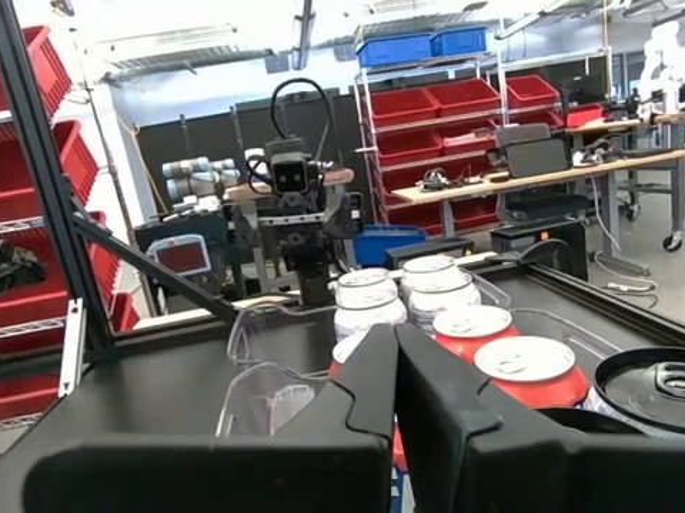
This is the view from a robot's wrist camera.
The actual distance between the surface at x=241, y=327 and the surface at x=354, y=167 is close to 128.6 in.
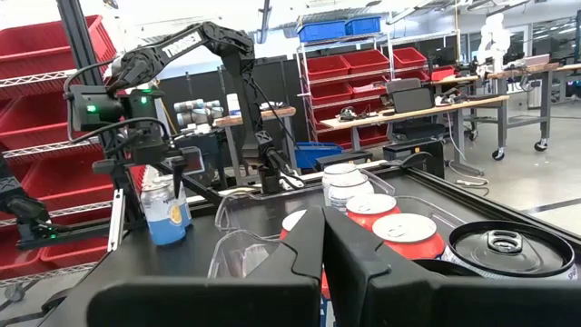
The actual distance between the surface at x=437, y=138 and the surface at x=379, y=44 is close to 67.5 in.
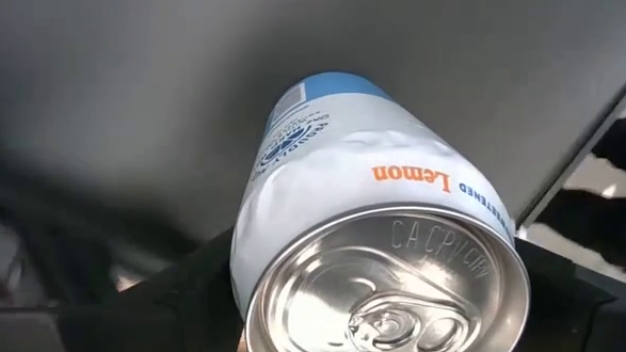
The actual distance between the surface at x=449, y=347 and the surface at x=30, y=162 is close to 7.6 in.
